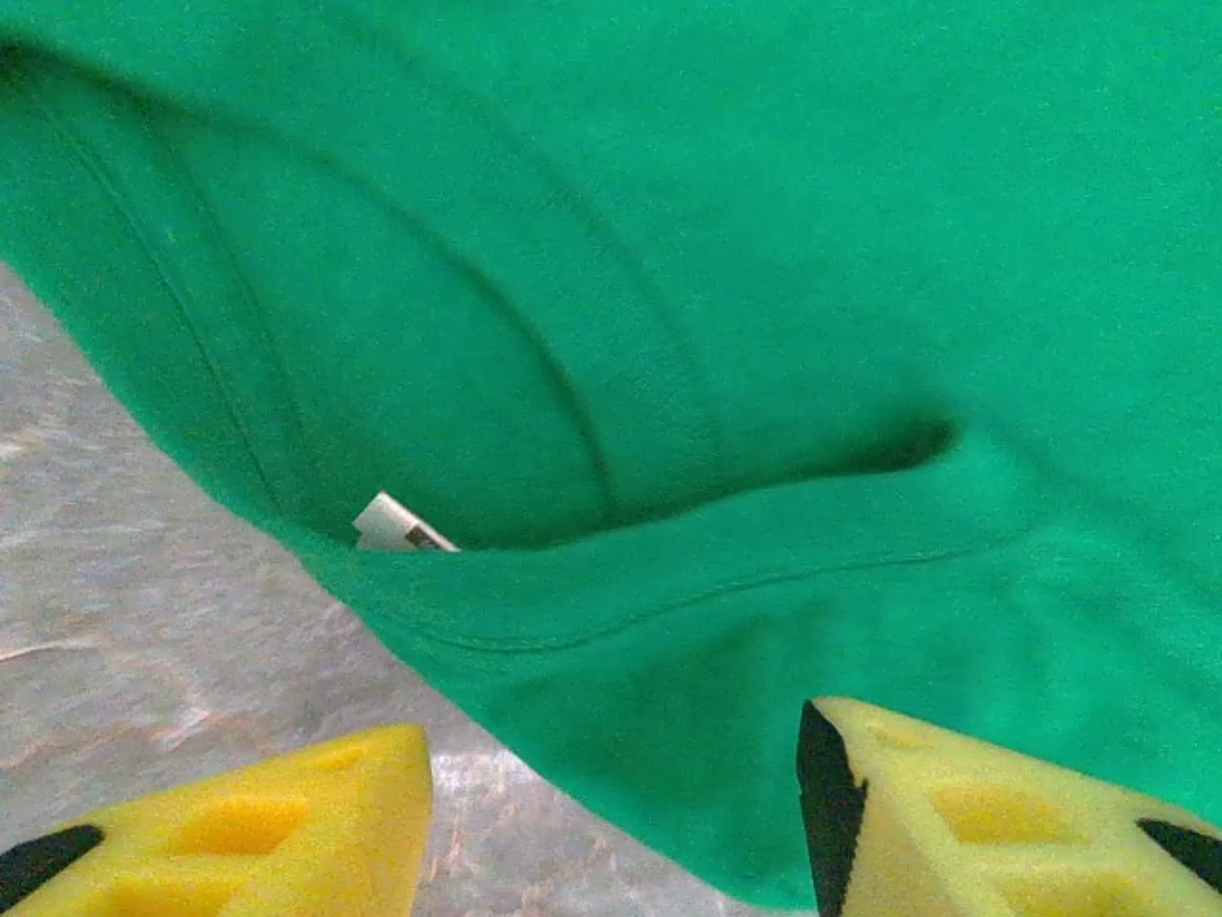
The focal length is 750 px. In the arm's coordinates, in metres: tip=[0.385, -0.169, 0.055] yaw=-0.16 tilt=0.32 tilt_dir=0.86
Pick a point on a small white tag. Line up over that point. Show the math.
Small white tag: pixel (388, 526)
Spot straight below the gripper: (579, 636)
Offset right in the image ≈ -0.030 m
Offset up in the image ≈ 0.018 m
Image right, in the arm's axes = (cos(yaw), sin(yaw)) = (cos(-0.16), sin(-0.16)) = (0.987, -0.159)
Image up, in the arm's axes = (-sin(yaw), cos(yaw)) = (0.159, 0.987)
Move = offset right × image right + offset up × image up = -0.030 × (0.987, -0.159) + 0.018 × (0.159, 0.987) = (-0.027, 0.023) m
Target = tip + move = (0.385, -0.169) + (-0.027, 0.023) = (0.358, -0.146) m
Length of the move = √((-0.027)² + 0.023²) = 0.035 m
Lined up before the move (within 0.02 m)? 0.035 ≥ 0.02, so no
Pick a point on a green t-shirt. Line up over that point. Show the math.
Green t-shirt: pixel (783, 329)
Spot straight below the gripper: (579, 636)
Offset right in the image ≈ 0.037 m
Offset up in the image ≈ 0.049 m
Image right, in the arm's axes = (cos(yaw), sin(yaw)) = (cos(-0.16), sin(-0.16)) = (0.987, -0.159)
Image up, in the arm's axes = (-sin(yaw), cos(yaw)) = (0.159, 0.987)
Move = offset right × image right + offset up × image up = 0.037 × (0.987, -0.159) + 0.049 × (0.159, 0.987) = (0.044, 0.042) m
Target = tip + move = (0.385, -0.169) + (0.044, 0.042) = (0.429, -0.127) m
Length of the move = √(0.044² + 0.042²) = 0.061 m
Lined up before the move (within 0.02 m)? 0.061 ≥ 0.02, so no
